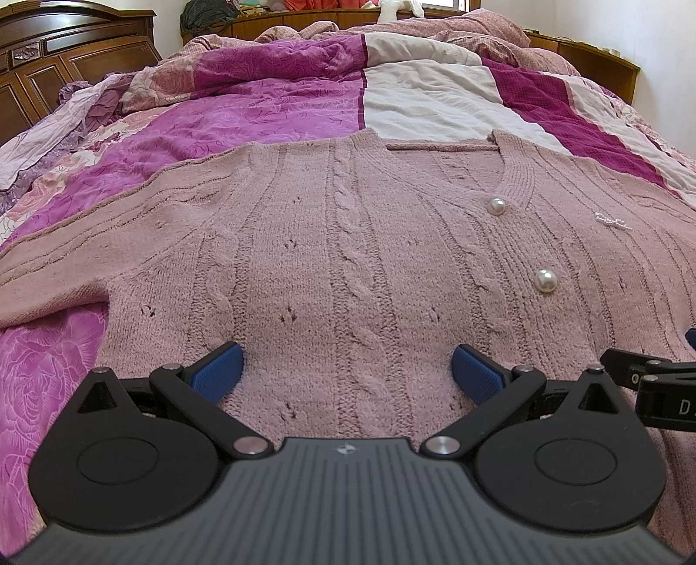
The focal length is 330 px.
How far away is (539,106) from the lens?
1.629 ft

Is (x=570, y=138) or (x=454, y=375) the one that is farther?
(x=570, y=138)

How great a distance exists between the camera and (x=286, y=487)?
0.05m

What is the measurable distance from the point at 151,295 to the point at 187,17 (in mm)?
2656

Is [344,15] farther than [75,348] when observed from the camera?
Yes

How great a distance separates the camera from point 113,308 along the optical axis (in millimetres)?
136

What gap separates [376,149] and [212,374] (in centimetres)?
25.8

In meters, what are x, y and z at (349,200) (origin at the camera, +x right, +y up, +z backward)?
(0.001, 0.050, -0.223)

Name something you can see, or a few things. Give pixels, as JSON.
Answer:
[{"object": "bed", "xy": [269, 103]}, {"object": "magenta floral quilt", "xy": [38, 373]}]

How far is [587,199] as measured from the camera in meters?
0.23

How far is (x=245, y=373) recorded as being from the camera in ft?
0.42

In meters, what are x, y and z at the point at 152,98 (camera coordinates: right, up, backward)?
(-0.467, 0.416, -0.592)

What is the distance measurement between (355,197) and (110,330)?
178mm

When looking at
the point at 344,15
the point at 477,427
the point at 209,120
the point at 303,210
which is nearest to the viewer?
the point at 477,427

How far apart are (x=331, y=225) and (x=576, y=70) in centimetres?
138.2

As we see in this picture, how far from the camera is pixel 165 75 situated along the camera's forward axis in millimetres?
576

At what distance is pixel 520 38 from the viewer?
85.2cm

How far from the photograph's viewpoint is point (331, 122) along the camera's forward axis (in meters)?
0.39
